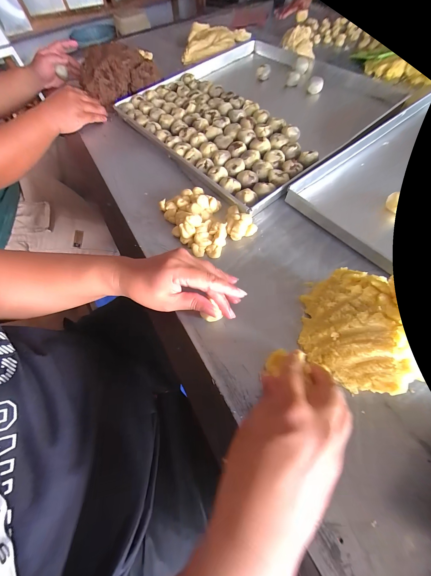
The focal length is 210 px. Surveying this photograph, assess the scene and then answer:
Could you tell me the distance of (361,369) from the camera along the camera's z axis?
9.48 inches

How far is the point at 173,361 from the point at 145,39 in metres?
1.22

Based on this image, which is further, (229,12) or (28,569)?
(229,12)

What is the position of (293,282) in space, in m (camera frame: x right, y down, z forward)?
(0.120, -0.008, 0.325)

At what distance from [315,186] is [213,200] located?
0.21 meters

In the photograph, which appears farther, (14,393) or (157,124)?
(157,124)

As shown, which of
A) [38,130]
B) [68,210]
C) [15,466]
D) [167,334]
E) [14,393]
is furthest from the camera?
[68,210]

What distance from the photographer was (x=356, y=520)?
0.20 metres

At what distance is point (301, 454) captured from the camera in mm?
155

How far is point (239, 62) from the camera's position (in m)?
0.68

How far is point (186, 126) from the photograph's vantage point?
48.6cm

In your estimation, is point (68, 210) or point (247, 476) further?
point (68, 210)

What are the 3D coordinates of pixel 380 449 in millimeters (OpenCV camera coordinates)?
(176, 172, 224)

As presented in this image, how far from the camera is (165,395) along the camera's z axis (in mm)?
376

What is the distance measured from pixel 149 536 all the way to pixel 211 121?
741 millimetres

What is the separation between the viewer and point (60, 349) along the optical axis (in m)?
0.26

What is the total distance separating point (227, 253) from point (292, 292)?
0.12 metres

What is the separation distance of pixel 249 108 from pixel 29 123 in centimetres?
49.8

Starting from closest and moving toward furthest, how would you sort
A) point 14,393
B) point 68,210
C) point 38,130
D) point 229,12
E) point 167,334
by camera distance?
point 14,393
point 167,334
point 38,130
point 68,210
point 229,12

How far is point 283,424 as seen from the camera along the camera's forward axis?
0.17 m

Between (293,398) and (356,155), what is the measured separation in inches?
19.75

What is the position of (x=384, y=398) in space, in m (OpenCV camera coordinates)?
(0.196, 0.128, 0.243)

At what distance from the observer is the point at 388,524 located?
195 millimetres
